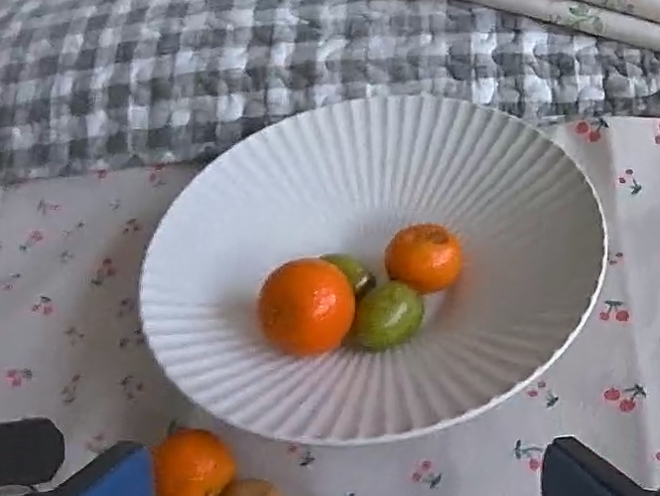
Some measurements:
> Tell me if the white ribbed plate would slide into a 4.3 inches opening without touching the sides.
No
